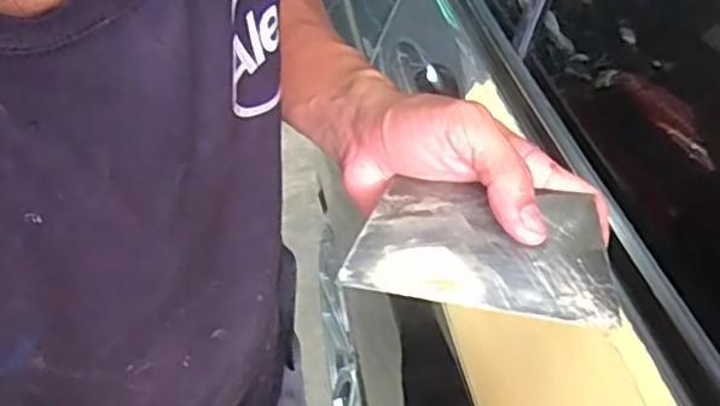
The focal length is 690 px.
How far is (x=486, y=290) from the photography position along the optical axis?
30.5cm

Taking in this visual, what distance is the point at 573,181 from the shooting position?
35.2 cm

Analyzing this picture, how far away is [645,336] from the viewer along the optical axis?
38.5 cm

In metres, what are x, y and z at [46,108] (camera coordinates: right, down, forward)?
(-0.103, -0.031, 0.227)

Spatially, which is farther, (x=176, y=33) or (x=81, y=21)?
(x=176, y=33)

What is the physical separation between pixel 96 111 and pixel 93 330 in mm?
99

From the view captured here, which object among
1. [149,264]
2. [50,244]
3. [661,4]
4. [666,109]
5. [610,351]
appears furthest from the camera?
[661,4]

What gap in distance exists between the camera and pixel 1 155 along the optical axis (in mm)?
223

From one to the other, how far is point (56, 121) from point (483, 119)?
0.187 meters

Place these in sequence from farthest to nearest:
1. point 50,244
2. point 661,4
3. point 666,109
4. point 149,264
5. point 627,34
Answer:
1. point 661,4
2. point 627,34
3. point 666,109
4. point 149,264
5. point 50,244

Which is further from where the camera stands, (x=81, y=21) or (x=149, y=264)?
(x=149, y=264)

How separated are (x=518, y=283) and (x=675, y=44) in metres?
1.230

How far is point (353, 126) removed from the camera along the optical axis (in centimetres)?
38.3

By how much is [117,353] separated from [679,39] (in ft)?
4.327

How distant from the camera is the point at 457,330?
543mm

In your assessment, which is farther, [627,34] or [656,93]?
[627,34]

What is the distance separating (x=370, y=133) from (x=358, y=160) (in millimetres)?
19

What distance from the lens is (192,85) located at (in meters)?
0.285

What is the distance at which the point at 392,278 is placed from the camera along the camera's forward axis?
1.028ft

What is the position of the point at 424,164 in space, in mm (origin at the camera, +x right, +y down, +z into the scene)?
(32, -19, 348)

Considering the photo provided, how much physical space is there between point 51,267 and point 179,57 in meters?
0.094

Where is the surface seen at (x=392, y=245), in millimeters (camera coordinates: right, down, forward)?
(15, 20, 329)

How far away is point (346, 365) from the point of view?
4.418 ft
